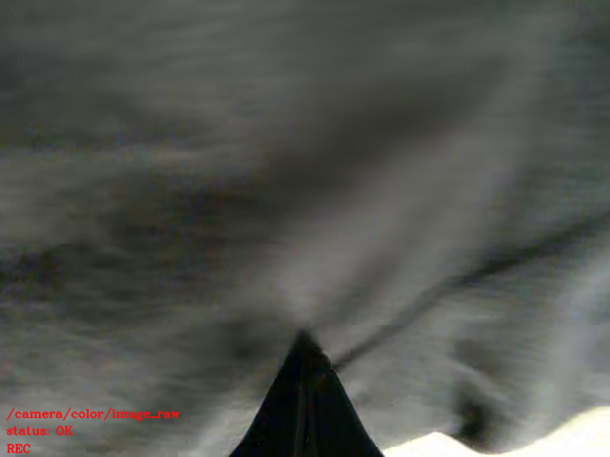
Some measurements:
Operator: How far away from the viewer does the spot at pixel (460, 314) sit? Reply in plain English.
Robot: The distance from the camera to the spot at pixel (460, 314) is 12.5 cm.
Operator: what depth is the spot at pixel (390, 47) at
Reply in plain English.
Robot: From where the picture was taken, the spot at pixel (390, 47) is about 7.3 cm away.
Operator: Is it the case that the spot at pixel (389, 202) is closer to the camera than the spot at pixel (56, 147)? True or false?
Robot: False
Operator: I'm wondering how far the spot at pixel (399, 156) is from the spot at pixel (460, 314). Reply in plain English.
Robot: Going straight from the spot at pixel (460, 314) to the spot at pixel (399, 156) covers 6.2 cm.
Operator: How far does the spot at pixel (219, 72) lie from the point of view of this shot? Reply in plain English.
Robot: Relative to the camera, the spot at pixel (219, 72) sits at a depth of 6.9 cm.
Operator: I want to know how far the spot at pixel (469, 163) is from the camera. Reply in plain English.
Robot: The z-distance from the camera to the spot at pixel (469, 163) is 9.6 cm.
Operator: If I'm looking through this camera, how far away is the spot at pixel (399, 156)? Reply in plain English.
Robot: Relative to the camera, the spot at pixel (399, 156) sits at a depth of 8.8 cm.
